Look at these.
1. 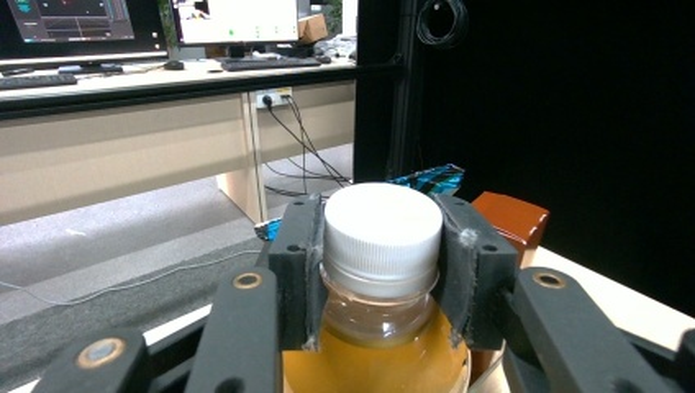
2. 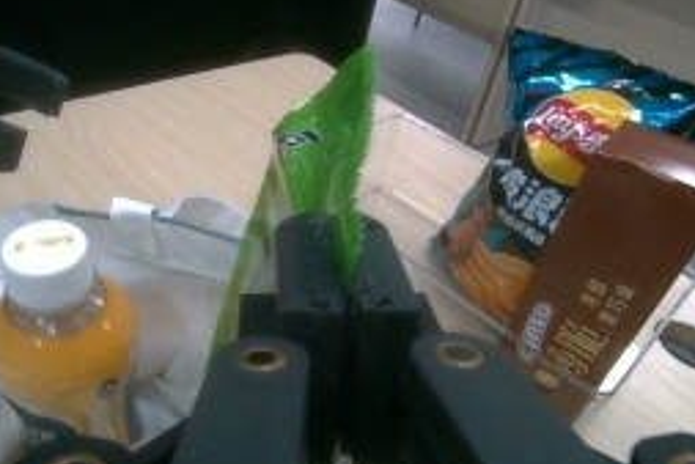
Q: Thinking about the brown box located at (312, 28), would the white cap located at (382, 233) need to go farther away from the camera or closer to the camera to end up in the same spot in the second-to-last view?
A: Farther.
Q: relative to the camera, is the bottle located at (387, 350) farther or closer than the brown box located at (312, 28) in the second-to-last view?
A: Closer.
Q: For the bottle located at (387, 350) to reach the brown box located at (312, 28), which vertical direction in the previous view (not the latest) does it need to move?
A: Up.
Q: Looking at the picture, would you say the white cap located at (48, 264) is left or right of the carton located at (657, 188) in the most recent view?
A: Left.
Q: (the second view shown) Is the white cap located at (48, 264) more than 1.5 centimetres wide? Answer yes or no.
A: Yes.
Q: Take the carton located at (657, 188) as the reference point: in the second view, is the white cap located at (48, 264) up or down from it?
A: Down.
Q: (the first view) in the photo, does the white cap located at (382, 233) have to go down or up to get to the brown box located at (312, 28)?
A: Up.
